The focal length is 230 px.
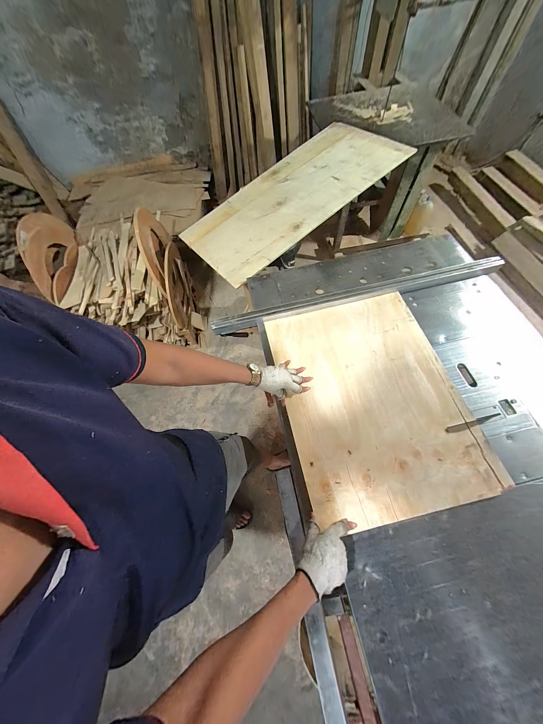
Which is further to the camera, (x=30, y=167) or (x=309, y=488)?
(x=30, y=167)

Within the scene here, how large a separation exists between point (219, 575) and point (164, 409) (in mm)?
875

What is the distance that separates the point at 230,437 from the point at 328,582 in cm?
38.0

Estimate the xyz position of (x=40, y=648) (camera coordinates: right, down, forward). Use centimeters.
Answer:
(-15.3, 19.0, 15.4)

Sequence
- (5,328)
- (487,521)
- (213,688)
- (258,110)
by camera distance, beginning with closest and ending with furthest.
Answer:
(5,328) < (213,688) < (487,521) < (258,110)

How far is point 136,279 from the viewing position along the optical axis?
1128mm

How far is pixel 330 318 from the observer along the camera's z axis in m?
0.78

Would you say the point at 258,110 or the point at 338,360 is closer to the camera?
the point at 338,360

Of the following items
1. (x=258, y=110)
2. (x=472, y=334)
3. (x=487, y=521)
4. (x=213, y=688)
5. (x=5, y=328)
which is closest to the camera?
(x=5, y=328)

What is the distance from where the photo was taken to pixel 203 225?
1083mm

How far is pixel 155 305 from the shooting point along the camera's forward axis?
120.6cm

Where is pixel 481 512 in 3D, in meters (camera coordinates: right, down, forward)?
(0.489, 0.350, 0.540)

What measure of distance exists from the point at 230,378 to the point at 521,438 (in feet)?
2.51

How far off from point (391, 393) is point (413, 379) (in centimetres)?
7.8

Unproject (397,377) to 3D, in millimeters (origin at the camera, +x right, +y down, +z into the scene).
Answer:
(371, 47, 685)

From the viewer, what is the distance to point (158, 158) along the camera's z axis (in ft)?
6.03

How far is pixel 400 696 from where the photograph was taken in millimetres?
434

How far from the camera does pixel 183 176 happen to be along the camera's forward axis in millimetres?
1910

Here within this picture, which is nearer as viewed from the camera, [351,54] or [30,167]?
[351,54]

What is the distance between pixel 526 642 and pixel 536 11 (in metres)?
2.87

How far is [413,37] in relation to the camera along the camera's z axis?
1221 millimetres

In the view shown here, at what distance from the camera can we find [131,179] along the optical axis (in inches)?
68.25

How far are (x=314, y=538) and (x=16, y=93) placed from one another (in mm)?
3027
